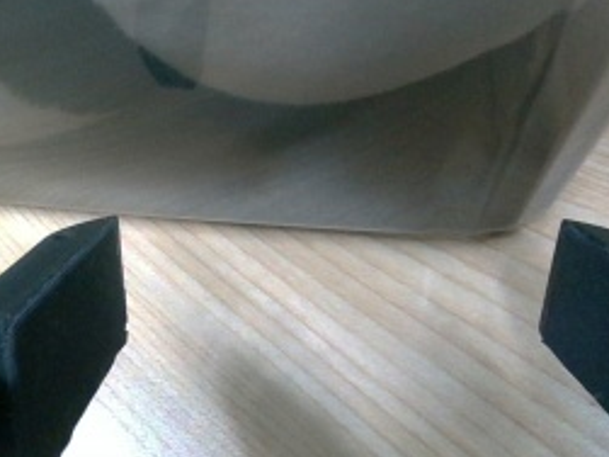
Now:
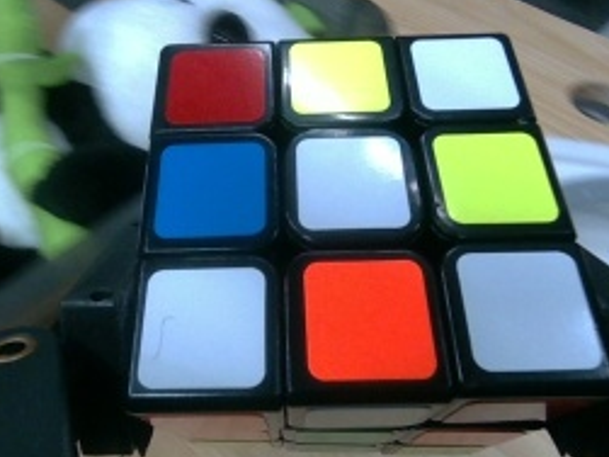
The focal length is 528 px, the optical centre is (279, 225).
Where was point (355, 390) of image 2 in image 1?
moved
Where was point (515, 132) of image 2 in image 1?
out of view
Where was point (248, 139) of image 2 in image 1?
out of view
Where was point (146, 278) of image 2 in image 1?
moved
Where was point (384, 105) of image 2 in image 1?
out of view
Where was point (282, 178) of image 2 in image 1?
moved
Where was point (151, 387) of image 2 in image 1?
moved
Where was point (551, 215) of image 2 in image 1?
out of view
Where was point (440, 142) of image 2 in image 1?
out of view
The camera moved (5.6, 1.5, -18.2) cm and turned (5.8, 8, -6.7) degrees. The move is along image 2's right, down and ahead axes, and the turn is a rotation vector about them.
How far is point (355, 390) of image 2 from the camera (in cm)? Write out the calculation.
Same point in image 1: it moved, so can't triangulate
Depth ~ 6.4 cm
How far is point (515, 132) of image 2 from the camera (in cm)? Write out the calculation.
Same point in image 1: out of view, so can't triangulate
Depth ~ 8.1 cm
